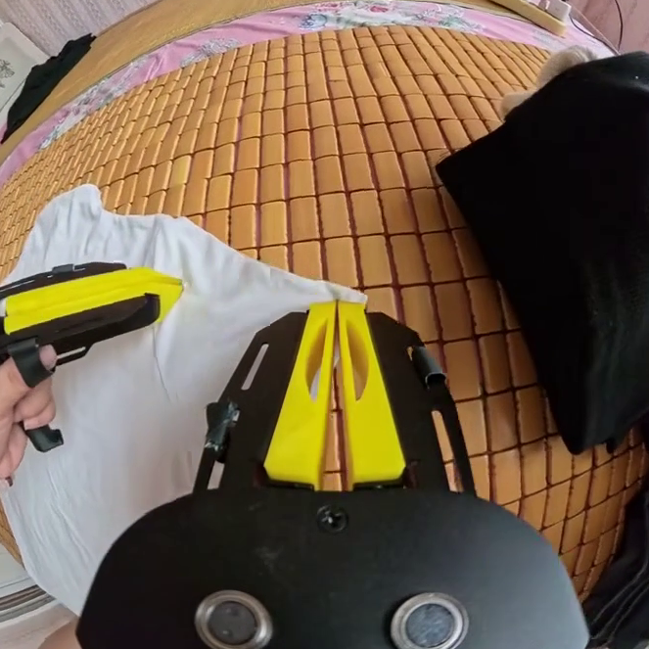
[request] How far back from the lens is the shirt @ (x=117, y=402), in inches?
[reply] 7.0 inches
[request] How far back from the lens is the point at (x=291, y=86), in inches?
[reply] 8.4 inches
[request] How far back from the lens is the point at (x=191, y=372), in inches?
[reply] 6.9 inches
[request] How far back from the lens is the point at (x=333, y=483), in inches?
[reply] 6.0 inches
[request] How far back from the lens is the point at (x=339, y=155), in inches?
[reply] 7.5 inches
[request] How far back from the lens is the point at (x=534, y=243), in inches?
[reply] 4.3 inches
